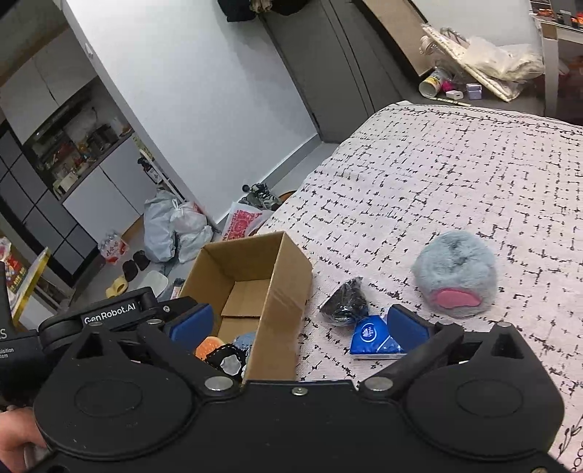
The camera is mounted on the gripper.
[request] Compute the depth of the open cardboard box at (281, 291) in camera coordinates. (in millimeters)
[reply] Approximately 299 millimeters
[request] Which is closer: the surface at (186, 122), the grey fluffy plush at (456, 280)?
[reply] The grey fluffy plush at (456, 280)
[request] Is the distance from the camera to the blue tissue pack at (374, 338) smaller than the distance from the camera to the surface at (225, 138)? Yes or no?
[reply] Yes
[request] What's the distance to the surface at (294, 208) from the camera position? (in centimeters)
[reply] Approximately 52 centimeters
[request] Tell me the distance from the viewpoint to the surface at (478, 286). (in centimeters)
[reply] Approximately 21 centimeters
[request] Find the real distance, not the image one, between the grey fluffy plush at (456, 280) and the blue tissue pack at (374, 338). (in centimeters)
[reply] Approximately 10 centimeters
